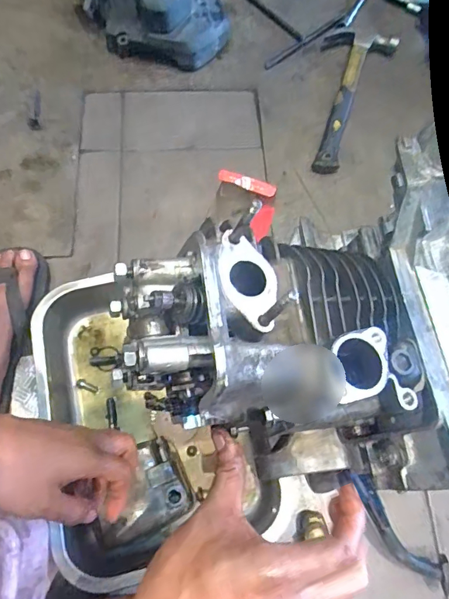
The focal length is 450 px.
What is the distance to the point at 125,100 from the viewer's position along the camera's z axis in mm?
791

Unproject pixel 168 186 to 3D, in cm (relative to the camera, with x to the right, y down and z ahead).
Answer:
(-8.9, -17.8, 71.5)

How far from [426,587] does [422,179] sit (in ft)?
1.700

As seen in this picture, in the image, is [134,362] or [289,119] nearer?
[134,362]

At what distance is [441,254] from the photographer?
11.98 inches

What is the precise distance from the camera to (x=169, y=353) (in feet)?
0.783

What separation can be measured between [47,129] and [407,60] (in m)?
0.660

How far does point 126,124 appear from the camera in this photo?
0.745 m

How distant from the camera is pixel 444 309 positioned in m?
0.291

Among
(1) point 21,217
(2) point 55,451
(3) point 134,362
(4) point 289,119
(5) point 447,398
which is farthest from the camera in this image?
(4) point 289,119

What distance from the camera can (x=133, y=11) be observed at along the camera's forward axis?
763 millimetres

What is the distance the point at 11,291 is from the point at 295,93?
57.7cm

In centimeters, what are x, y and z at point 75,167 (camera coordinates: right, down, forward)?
(-23.4, -20.8, 71.2)

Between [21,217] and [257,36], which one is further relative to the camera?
[257,36]

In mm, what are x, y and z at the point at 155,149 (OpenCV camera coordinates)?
(-109, -239, 723)

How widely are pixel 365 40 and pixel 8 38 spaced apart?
2.047ft

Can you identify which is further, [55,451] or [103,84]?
[103,84]

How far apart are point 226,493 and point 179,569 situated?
5.0 centimetres

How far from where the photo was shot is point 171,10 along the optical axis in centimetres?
75.4

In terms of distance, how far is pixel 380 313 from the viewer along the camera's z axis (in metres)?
0.285

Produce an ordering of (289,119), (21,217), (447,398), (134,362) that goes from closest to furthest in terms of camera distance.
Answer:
(134,362), (447,398), (21,217), (289,119)

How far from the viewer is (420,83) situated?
2.723 feet

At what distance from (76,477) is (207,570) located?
13.6cm
